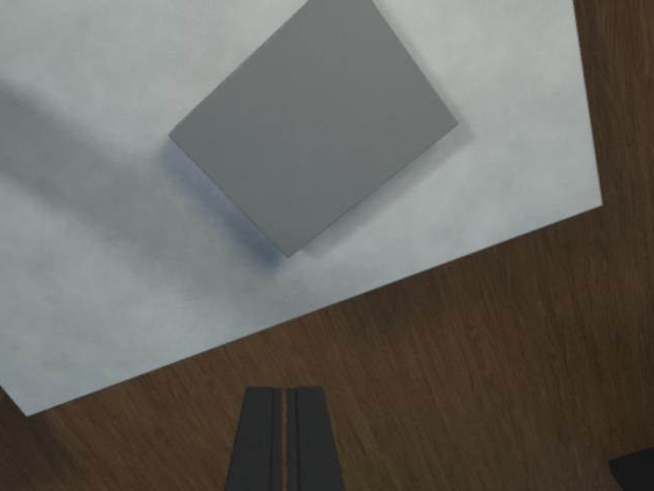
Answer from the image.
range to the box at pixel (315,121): 13.5 inches
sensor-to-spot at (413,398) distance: 62.8 inches
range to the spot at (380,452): 66.2 inches
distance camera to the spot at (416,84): 13.4 inches
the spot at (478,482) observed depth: 70.4 inches
